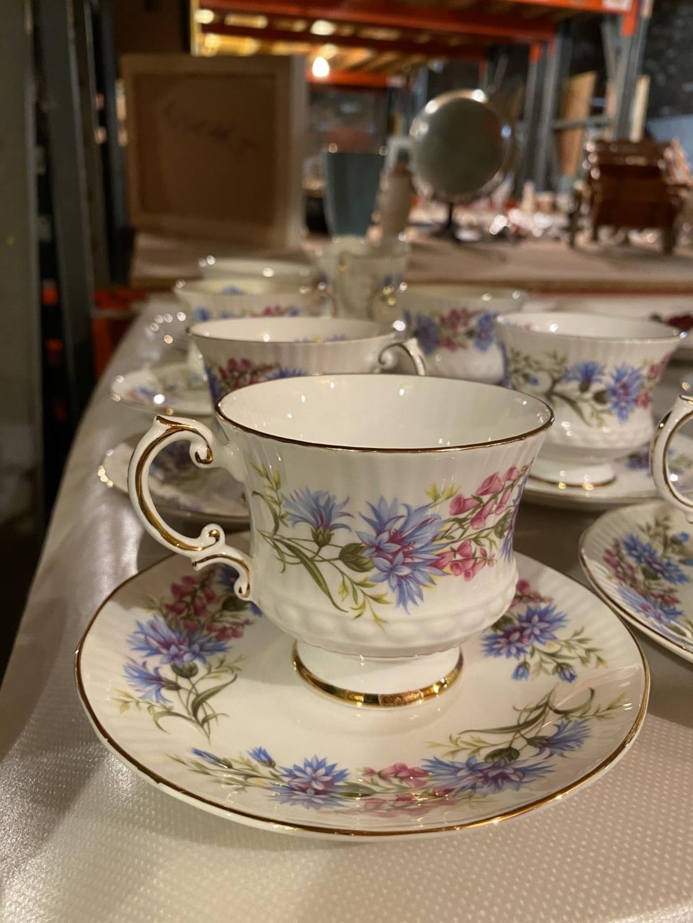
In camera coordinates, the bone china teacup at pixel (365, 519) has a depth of 25 centimetres.
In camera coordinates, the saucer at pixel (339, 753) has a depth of 25 centimetres.
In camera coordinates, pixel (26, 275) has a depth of 36 centimetres.
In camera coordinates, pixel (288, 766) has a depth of 24 centimetres.
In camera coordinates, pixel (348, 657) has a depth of 26 centimetres.
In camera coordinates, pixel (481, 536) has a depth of 26 centimetres.
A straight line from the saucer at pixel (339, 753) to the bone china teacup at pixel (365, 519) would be 6 centimetres long.
